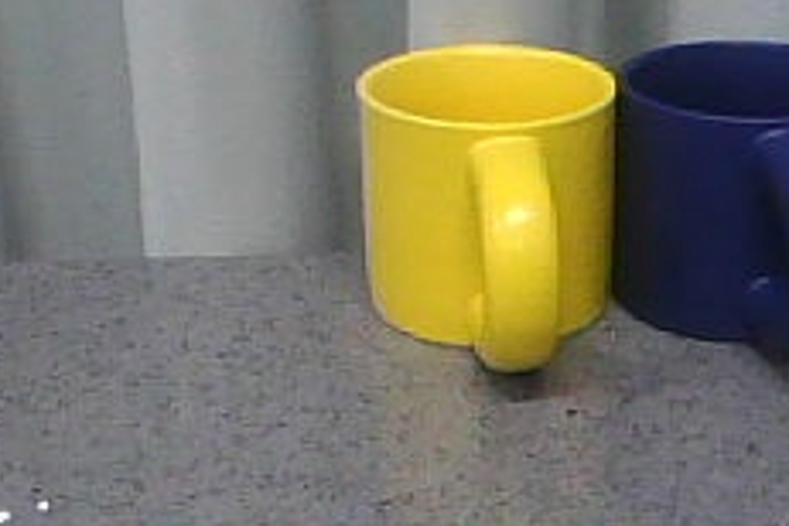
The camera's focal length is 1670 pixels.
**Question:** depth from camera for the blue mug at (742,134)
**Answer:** about 0.538 metres

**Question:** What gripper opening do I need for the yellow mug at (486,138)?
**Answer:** about 0.083 metres

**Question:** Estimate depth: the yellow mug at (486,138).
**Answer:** about 0.533 metres

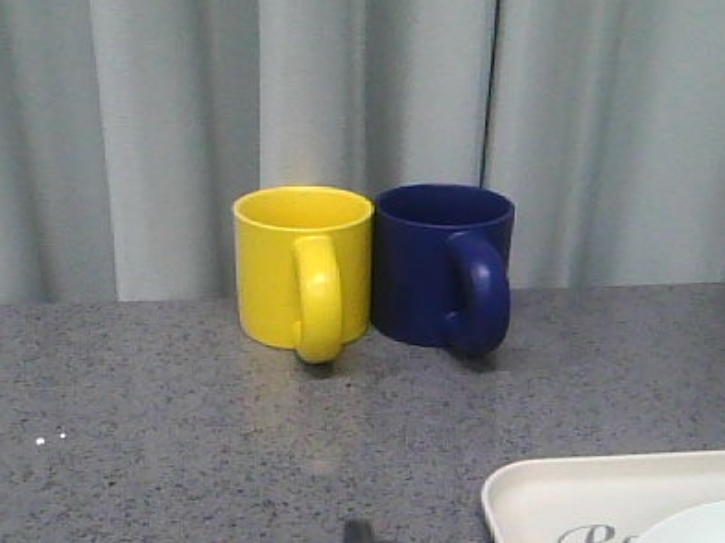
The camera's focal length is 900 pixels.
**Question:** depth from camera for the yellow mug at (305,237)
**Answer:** about 0.532 metres

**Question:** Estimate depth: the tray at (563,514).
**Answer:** about 0.424 metres

